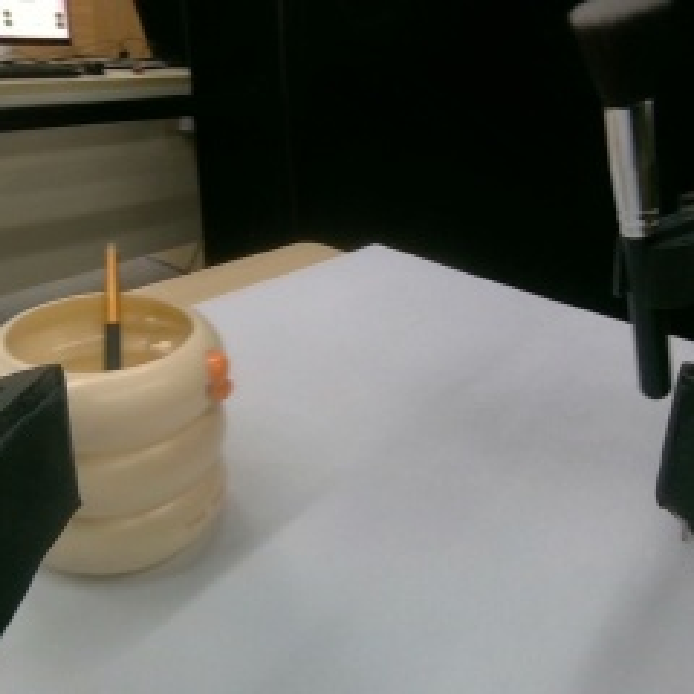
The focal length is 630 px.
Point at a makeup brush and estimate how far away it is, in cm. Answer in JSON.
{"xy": [623, 27], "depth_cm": 17.3}
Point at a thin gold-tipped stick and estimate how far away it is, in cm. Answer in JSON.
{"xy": [114, 310], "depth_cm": 29.1}
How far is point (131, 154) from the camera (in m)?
1.733
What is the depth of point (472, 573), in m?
0.283
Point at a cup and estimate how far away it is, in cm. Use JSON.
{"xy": [146, 406], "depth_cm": 23.6}
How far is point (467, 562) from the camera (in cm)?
28.9
